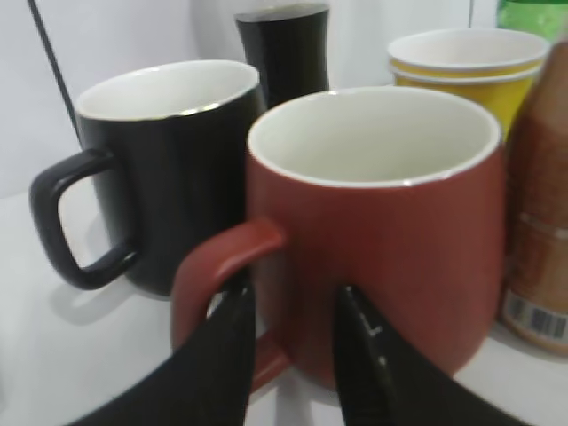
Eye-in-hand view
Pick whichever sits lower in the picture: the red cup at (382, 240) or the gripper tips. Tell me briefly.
In the picture, the gripper tips appear lower than the red cup at (382, 240).
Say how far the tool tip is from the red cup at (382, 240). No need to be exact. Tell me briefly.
Estimated at 3 cm.
